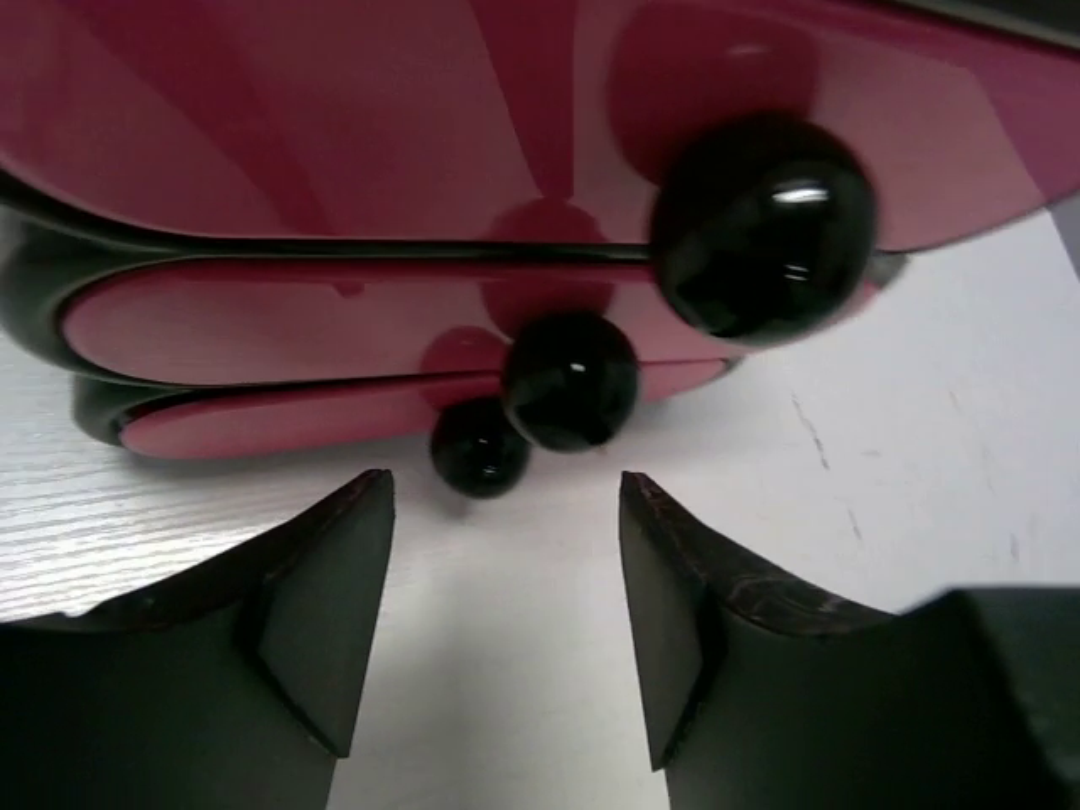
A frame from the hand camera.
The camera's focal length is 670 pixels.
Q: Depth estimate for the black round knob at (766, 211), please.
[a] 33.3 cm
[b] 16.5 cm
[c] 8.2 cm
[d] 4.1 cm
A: c
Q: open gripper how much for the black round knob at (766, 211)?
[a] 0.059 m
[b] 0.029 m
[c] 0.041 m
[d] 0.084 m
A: b
